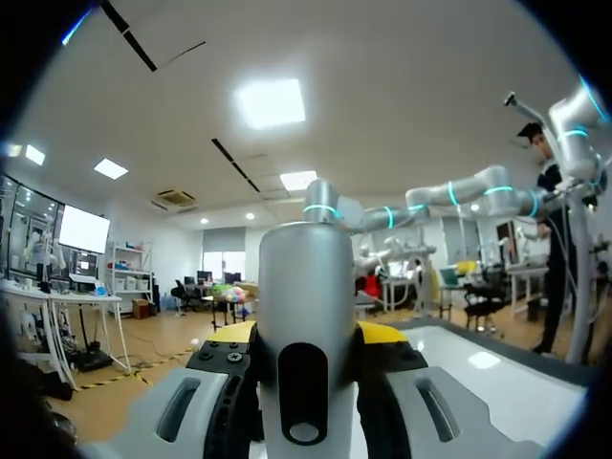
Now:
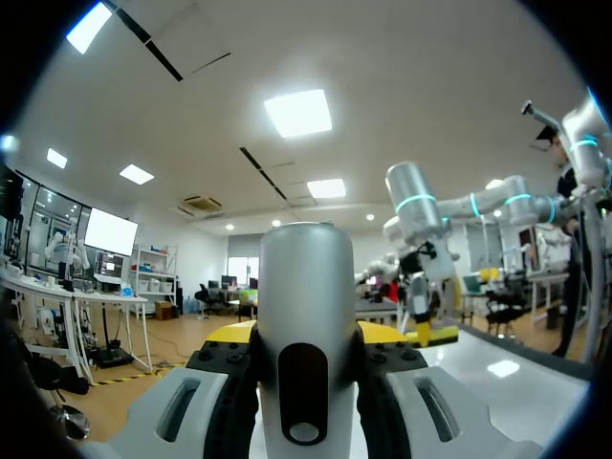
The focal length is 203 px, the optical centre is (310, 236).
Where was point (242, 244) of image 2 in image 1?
[216, 238]
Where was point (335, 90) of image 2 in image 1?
[310, 80]
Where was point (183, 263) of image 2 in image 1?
[158, 259]
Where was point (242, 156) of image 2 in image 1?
[214, 148]
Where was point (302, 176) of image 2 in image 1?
[275, 168]
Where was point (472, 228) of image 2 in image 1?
[449, 221]
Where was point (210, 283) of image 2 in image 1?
[186, 279]
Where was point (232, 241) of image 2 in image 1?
[207, 235]
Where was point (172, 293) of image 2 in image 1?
[148, 290]
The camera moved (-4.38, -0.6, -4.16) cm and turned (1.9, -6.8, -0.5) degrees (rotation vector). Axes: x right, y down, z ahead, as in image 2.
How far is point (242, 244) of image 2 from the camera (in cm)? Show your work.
In image 1: (216, 238)
Lens distortion: too large to triangulate
Estimated depth: about 582.8 cm
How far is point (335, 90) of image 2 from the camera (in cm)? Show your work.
In image 1: (310, 80)
Lens distortion: too large to triangulate
Estimated depth: about 155.4 cm
